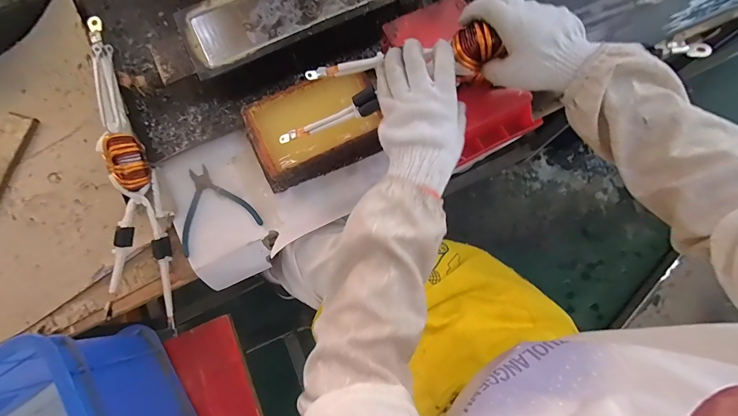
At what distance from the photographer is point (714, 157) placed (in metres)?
0.302

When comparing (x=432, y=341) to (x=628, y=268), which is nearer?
(x=432, y=341)

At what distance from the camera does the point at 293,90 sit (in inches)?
21.07

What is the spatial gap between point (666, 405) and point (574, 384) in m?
0.057

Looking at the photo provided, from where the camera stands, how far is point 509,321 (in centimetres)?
43.3

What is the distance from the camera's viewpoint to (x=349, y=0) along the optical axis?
1.820ft

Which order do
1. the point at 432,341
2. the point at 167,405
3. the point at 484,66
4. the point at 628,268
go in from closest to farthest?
the point at 484,66 < the point at 432,341 < the point at 167,405 < the point at 628,268

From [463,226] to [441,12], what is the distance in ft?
3.111

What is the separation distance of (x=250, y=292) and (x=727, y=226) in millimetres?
1252

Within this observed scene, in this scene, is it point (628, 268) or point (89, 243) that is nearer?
point (89, 243)

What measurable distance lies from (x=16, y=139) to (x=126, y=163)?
0.277 m

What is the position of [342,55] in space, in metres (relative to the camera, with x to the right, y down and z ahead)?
(-0.047, -0.276, 0.615)

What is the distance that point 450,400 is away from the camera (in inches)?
14.84

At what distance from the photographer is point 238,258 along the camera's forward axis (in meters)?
0.539

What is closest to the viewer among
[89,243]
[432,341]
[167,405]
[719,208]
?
[719,208]

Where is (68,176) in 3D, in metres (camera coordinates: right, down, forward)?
(-0.526, -0.055, 0.594)

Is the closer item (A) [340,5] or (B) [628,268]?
(A) [340,5]

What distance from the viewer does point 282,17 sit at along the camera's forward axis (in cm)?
54.9

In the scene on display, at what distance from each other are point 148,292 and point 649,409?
63.3cm

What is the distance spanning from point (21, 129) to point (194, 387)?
1.789 feet

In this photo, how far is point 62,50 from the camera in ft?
2.022

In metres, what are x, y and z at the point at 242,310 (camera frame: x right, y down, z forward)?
(-0.462, 0.376, 1.237)

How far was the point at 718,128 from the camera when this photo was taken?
31.2cm
